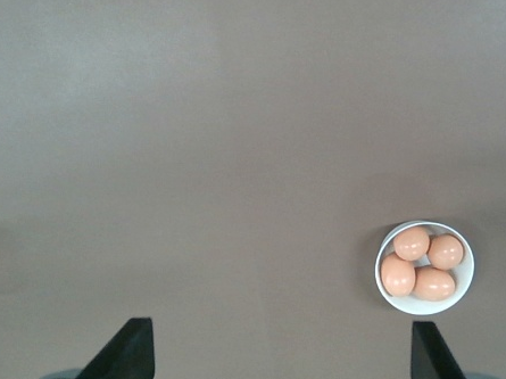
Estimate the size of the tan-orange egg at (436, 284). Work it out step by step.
Actual span ≈ 4.7 cm
Edge pixels: (415, 281), (455, 287)
Span in pixels = √((455 − 415)² + (287 − 281)²) = 40 px
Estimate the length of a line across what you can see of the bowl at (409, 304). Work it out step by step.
Actual span ≈ 11.2 cm
Edge pixels: (424, 221), (424, 314)
Span in pixels = 314 − 221 = 93 px
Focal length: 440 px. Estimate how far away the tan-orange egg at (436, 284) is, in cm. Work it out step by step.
Depth = focal length × actual span ÷ span in pixels = 440 × 4.7 ÷ 40 = 51.7 cm
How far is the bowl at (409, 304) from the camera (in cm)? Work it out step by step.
Depth = focal length × actual span ÷ span in pixels = 440 × 11.2 ÷ 93 = 53.0 cm
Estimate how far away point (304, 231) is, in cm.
56.3
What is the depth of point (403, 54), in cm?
52.2
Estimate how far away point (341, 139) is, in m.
0.54
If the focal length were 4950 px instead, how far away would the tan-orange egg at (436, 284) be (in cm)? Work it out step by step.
Depth = focal length × actual span ÷ span in pixels = 4950 × 4.7 ÷ 40 = 581.6 cm
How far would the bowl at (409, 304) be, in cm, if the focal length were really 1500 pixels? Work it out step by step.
Depth = focal length × actual span ÷ span in pixels = 1500 × 11.2 ÷ 93 = 180.6 cm
